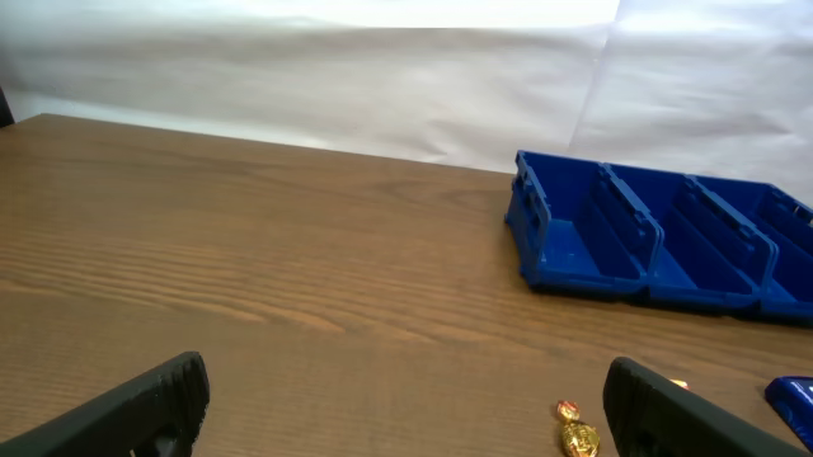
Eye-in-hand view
How far to go forward till I'm level with the gold candy at pixel (579, 436)? Tell me briefly. 111 millimetres or so.
Is the gold candy at pixel (579, 436) to the gripper's left or to its right? Tell me briefly. Pretty sure it's right.
up or down, end-effector frame, gripper line to the gold candy at pixel (579, 436), how far
Tell me briefly. You need 160 millimetres down.
